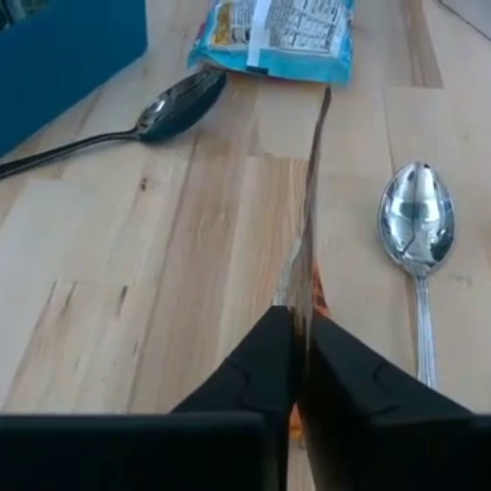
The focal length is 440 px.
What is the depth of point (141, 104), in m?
0.311
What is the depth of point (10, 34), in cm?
24.5
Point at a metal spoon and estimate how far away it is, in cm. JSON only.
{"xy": [184, 102], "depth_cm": 27.1}
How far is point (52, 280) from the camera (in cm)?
22.5
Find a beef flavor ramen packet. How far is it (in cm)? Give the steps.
Location: (277, 38)
Opposite edges: (198, 35), (350, 43)
Apparent span = sqrt((350 - 198)**2 + (43 - 35)**2) = 152 px
Actual span ~ 10.8 cm
Distance from the camera = focal length * actual span / apparent span = 440 * 10.8 / 152 = 31.3 cm
